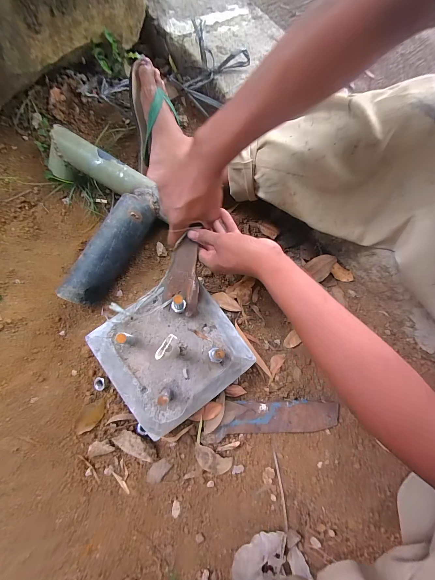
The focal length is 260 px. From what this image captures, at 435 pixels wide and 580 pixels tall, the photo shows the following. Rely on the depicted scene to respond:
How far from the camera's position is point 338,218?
44.0 cm

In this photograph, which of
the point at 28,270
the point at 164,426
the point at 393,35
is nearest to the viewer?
the point at 393,35

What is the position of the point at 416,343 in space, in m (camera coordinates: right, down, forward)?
(0.383, 0.103, 0.491)

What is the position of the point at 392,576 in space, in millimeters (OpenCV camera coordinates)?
(141, 231, 206)

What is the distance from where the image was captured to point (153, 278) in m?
0.512

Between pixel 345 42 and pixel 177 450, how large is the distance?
0.591 meters

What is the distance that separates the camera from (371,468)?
442 millimetres

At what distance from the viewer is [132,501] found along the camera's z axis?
433 millimetres

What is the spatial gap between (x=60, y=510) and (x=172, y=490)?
0.640 feet

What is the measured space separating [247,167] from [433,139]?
255mm

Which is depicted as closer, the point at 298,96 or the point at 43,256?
the point at 298,96

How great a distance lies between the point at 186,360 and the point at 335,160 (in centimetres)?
39.2

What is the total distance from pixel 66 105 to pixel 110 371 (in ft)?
1.833

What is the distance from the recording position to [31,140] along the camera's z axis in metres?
0.540

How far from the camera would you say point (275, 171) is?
419mm

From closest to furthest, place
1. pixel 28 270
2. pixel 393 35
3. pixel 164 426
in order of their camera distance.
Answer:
pixel 393 35, pixel 164 426, pixel 28 270

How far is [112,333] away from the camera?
413 mm

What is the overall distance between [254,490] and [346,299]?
39.5 centimetres

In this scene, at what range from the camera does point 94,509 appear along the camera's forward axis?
43.7 centimetres

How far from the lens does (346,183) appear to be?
1.350 feet

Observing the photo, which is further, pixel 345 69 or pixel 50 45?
pixel 50 45

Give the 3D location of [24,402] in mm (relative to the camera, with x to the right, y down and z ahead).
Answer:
(-348, 204, 461)

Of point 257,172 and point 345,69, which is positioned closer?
point 345,69
